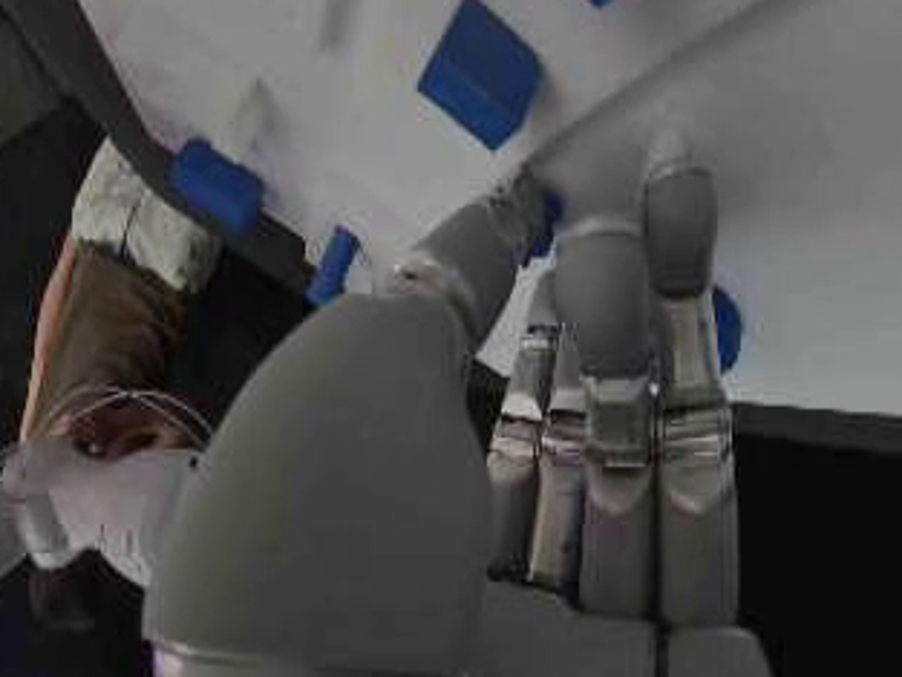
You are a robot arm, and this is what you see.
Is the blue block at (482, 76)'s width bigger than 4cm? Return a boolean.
false

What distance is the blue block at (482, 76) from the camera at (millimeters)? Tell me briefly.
Relative to the camera, the blue block at (482, 76) sits at a depth of 67mm.

